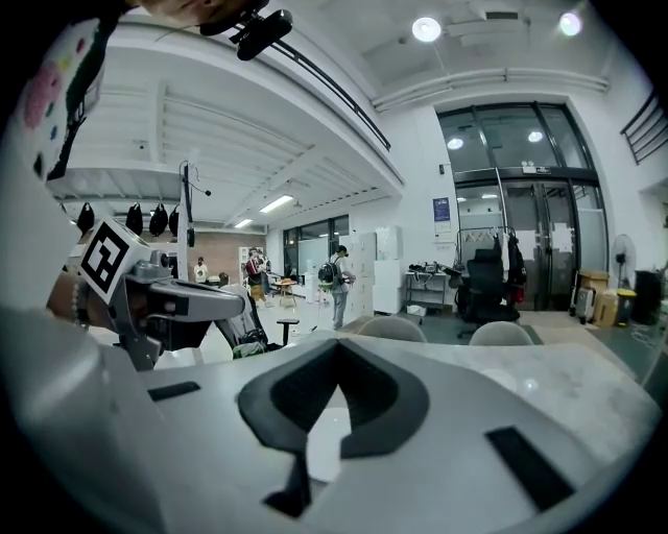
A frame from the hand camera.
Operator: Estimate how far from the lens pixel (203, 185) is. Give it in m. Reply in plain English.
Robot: Looks like 2.30 meters.
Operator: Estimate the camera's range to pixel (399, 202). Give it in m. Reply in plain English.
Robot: The camera is 3.05 meters from pixel (399, 202).
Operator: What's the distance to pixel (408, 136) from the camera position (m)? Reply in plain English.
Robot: Looks like 2.78 meters.
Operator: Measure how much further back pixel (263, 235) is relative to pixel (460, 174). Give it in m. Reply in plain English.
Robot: Just about 2.65 meters.
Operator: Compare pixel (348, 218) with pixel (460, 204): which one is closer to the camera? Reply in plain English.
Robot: Pixel (460, 204) is closest.
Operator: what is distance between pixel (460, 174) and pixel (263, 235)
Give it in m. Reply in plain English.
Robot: Estimated: 5.70 meters.
